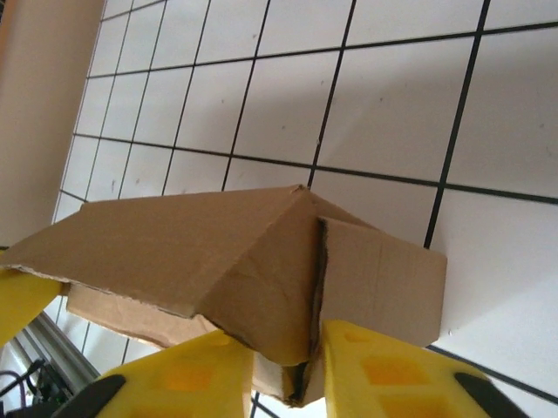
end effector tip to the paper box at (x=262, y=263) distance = 2.3 centimeters.
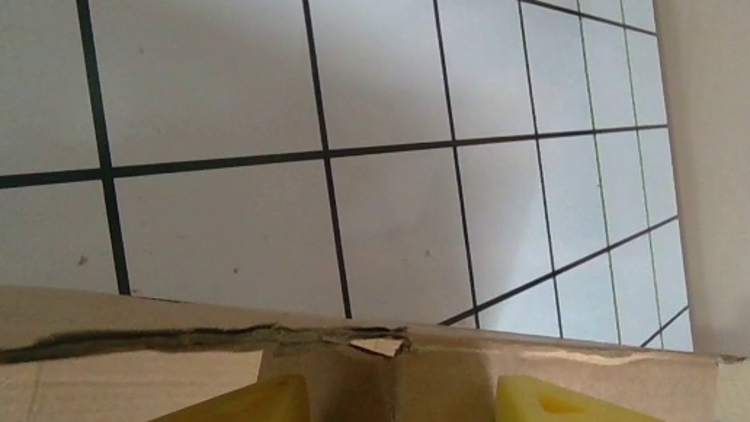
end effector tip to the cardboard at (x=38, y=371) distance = 13.6 centimeters.
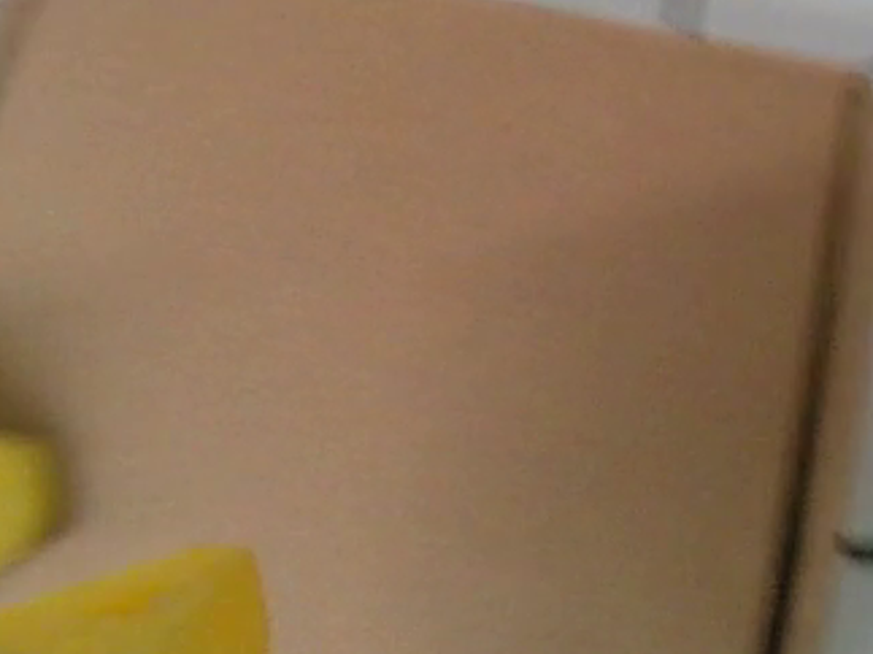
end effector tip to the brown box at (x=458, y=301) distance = 7.9 centimeters.
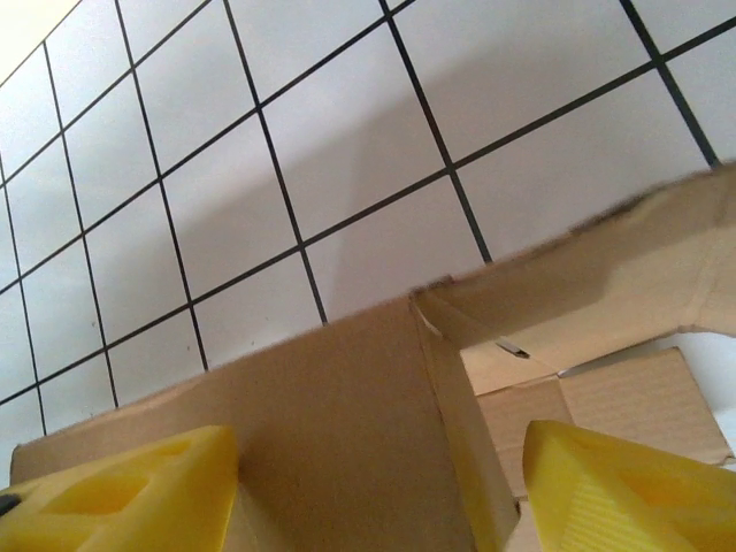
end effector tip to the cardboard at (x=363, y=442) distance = 1.5 centimeters.
